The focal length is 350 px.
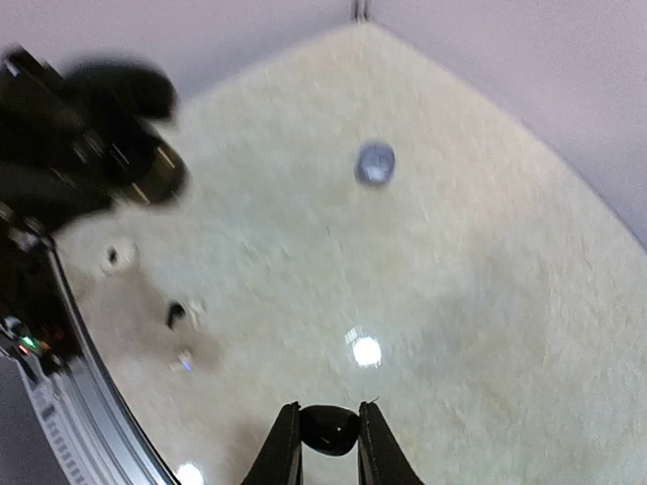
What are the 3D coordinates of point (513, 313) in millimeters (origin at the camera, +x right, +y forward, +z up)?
(227, 368, -88)

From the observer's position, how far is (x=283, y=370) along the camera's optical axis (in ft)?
1.13

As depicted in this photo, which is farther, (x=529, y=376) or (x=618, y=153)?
(x=618, y=153)

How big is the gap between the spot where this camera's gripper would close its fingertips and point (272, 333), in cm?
27.7

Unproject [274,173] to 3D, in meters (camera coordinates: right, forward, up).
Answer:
(-0.067, 0.447, 0.089)

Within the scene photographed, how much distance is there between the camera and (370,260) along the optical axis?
1.302 ft

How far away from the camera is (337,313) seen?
14.58 inches

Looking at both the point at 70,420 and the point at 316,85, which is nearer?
the point at 70,420

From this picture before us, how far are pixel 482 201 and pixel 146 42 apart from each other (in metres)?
0.54

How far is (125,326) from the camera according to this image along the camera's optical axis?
0.36 metres

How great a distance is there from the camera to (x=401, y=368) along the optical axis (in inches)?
13.59

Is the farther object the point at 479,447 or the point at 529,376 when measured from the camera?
the point at 529,376

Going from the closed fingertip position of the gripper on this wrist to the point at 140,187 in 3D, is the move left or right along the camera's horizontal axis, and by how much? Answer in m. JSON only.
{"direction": "left", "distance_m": 0.054}

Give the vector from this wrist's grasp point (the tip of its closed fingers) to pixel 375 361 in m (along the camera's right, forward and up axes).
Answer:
(0.052, 0.255, -0.075)

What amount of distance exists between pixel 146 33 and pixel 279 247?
14.82 inches

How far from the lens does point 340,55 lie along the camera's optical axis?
0.56m

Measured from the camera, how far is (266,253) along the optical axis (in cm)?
39.9

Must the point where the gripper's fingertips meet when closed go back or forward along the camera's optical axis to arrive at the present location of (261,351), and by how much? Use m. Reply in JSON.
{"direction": "forward", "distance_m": 0.259}

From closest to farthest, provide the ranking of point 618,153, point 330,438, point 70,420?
point 330,438
point 70,420
point 618,153

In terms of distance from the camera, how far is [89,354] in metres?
0.34

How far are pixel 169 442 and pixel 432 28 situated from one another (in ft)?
2.48

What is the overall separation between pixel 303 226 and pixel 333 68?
311 millimetres

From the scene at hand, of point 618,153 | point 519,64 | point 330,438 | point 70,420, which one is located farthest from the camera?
point 519,64

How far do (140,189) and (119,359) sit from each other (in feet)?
1.14

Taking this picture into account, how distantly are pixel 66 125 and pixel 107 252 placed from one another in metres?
0.34

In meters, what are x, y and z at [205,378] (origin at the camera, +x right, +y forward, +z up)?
(-0.128, 0.337, -0.148)

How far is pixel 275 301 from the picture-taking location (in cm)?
37.5
